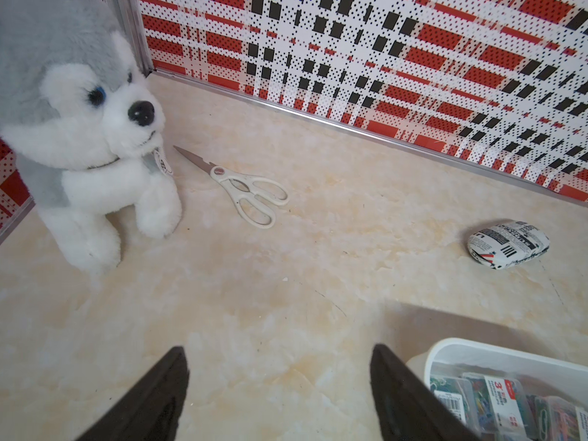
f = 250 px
The spot at pixel 547,177 sits 613 mm from the camera.
The z-distance from the camera to the spot at pixel 65,240 is 230 mm.
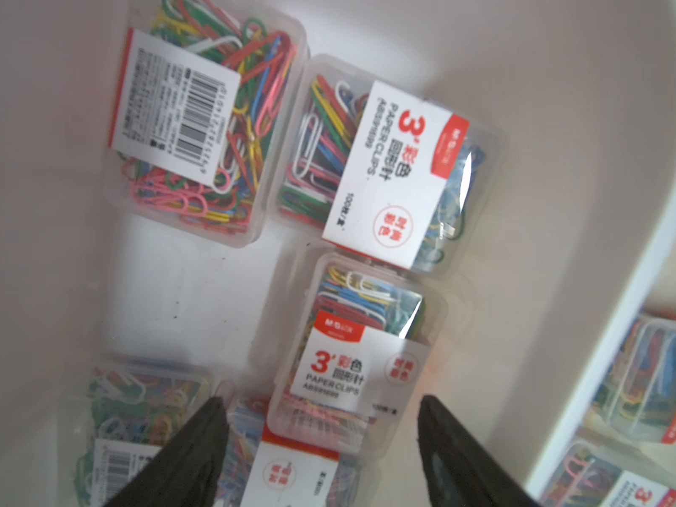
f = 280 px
The spot at pixel 313,128 sits 94 mm from the camera.
The z-distance from the camera to the spot at pixel 151,306 is 118 mm.
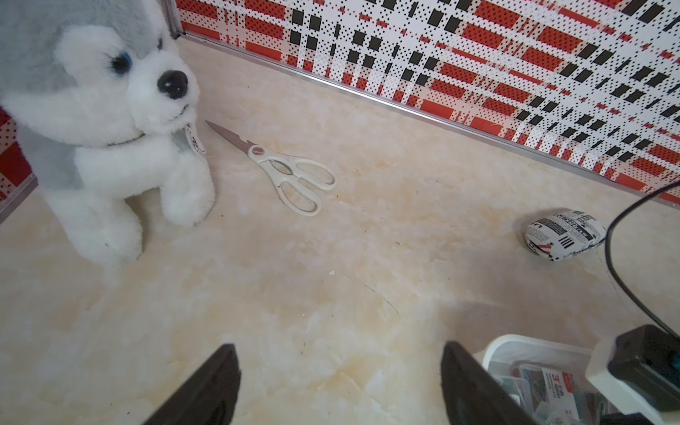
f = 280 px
The spot at pixel 552,358 sits 304 mm from the camera.
The z-distance from the camera to the spot at pixel 396,239 is 371 mm.
